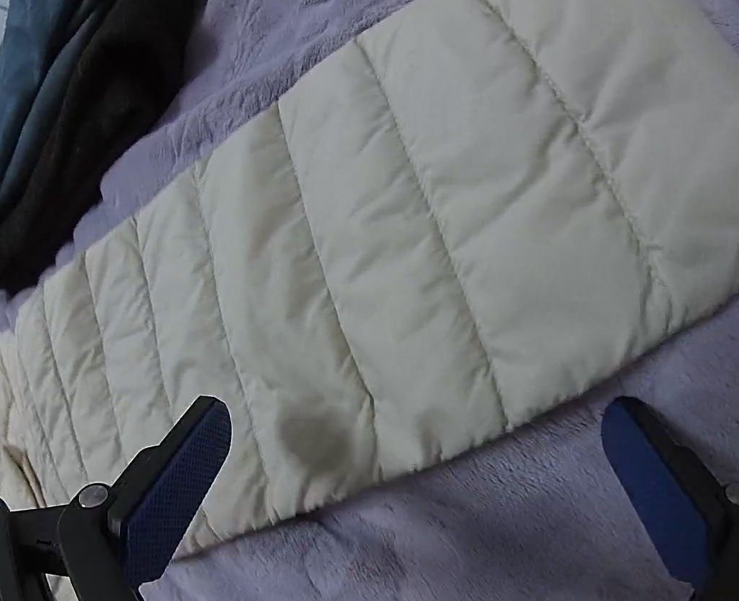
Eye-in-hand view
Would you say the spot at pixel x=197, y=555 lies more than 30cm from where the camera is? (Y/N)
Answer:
N
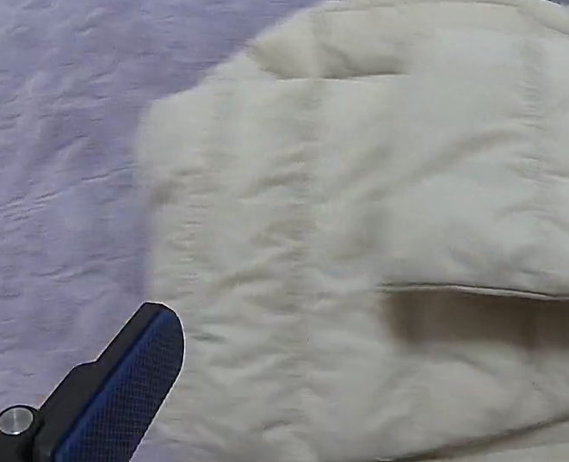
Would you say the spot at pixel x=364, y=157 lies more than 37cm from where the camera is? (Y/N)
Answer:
N
